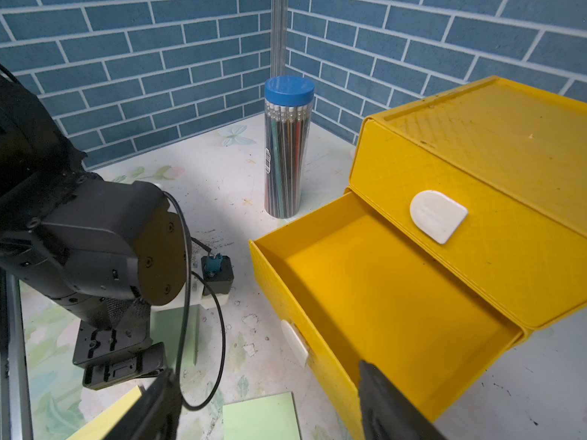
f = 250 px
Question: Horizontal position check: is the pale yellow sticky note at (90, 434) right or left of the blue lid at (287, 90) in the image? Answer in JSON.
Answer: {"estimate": "left"}

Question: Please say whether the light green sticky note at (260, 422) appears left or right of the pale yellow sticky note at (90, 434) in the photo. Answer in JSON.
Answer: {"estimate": "right"}

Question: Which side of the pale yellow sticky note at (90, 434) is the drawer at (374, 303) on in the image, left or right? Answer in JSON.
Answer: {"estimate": "right"}

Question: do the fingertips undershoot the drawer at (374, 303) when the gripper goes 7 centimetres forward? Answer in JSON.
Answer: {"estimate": true}

